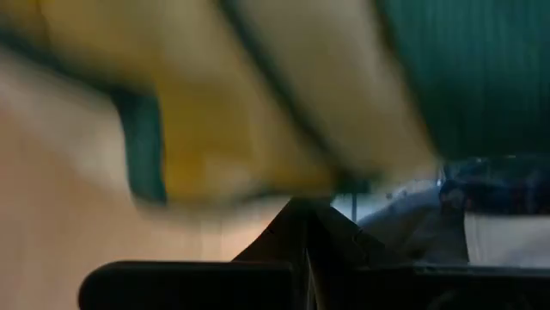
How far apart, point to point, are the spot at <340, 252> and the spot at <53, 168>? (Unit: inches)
4.3 inches
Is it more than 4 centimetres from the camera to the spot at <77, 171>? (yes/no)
Yes
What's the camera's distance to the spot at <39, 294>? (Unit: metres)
0.093 metres
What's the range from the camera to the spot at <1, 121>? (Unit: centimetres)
9.5 centimetres
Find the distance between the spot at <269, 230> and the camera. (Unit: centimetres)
7.4 centimetres
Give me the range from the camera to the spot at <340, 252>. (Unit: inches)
2.5 inches
